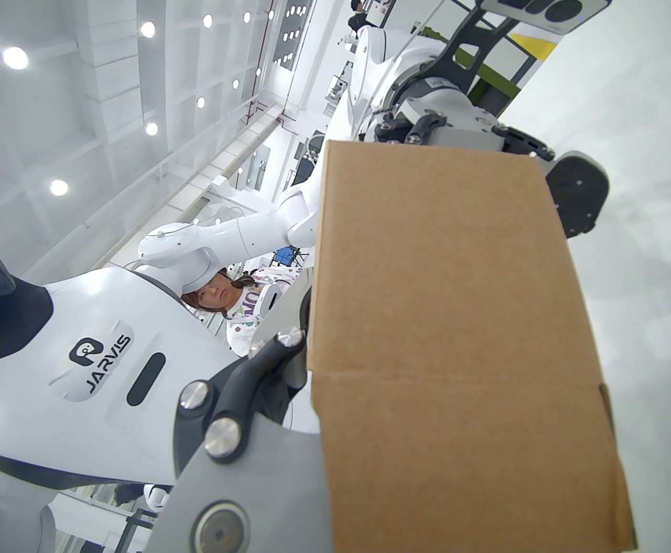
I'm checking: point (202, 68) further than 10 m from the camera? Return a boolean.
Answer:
false
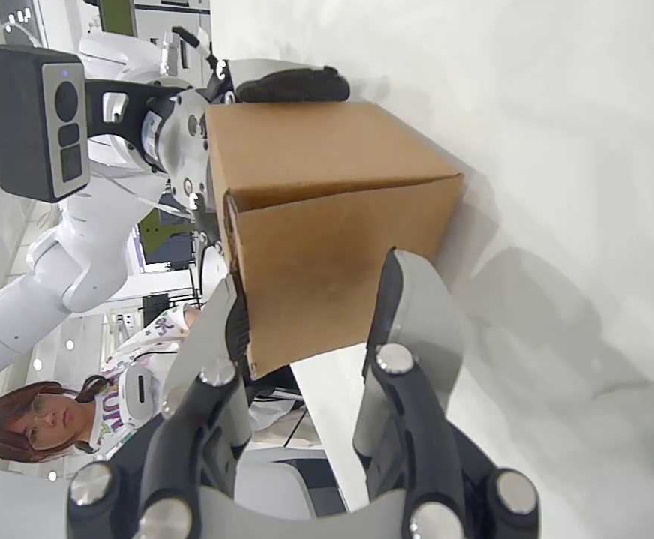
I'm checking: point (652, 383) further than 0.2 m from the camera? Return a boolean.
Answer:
false
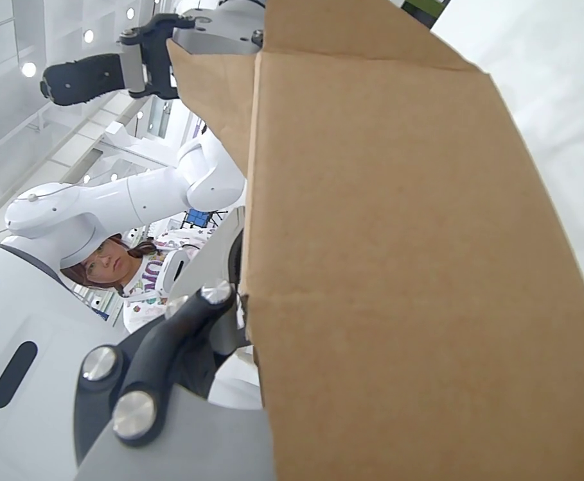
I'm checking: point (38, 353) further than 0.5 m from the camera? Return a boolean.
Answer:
false
